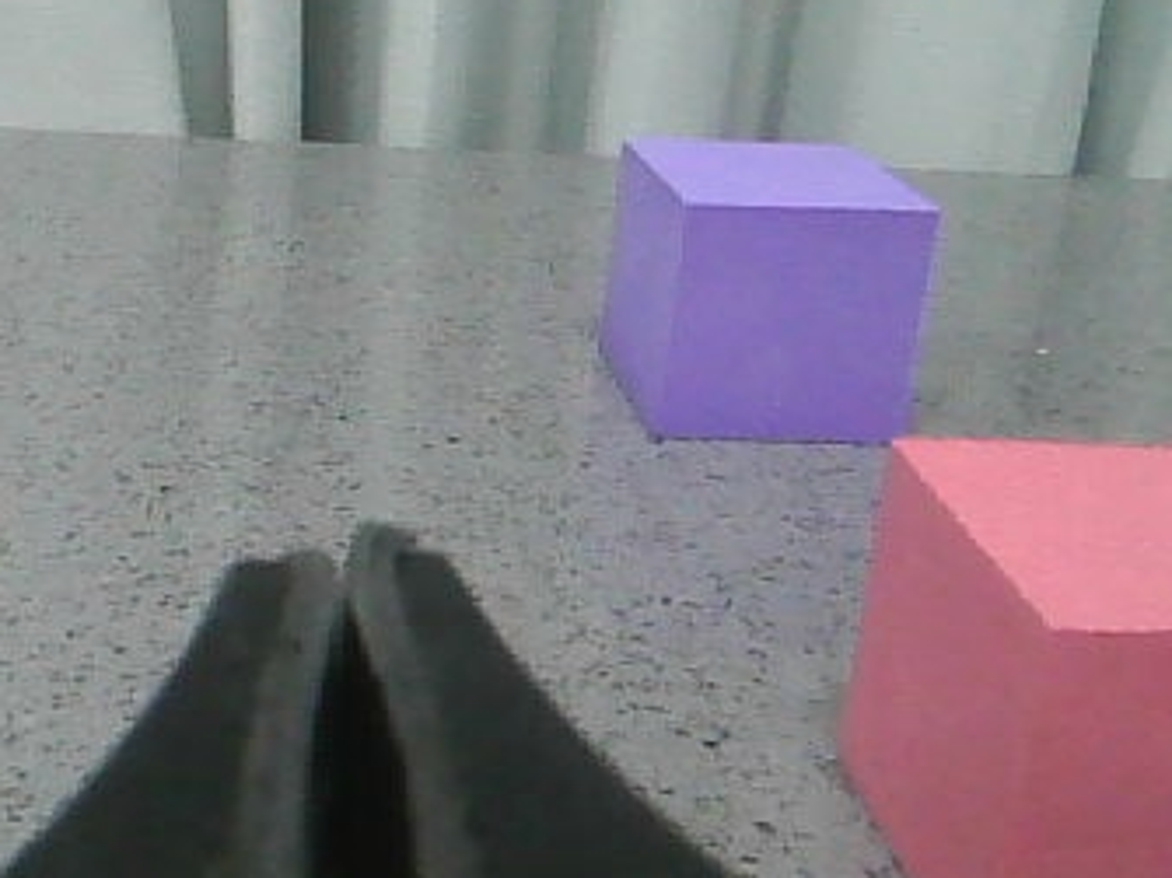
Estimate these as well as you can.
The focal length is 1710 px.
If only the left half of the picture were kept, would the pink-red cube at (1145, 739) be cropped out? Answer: yes
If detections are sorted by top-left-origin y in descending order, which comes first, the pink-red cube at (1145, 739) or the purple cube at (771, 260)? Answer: the pink-red cube
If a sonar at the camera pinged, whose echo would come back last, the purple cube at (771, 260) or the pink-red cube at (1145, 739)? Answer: the purple cube
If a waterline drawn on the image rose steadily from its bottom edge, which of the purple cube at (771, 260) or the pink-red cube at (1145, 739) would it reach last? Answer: the purple cube
